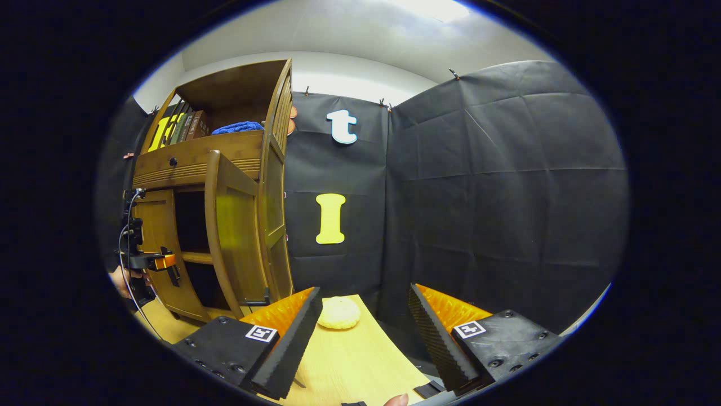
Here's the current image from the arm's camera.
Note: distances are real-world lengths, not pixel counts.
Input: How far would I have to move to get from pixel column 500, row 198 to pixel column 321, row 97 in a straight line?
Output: around 118.3 centimeters
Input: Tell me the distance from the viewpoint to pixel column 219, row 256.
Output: around 12.4 centimeters
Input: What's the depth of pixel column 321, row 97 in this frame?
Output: around 96.0 centimeters
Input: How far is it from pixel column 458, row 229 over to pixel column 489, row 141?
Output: around 44.0 centimeters
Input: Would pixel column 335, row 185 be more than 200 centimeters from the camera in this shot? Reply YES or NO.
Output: NO
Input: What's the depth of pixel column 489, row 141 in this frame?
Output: around 54.6 centimeters
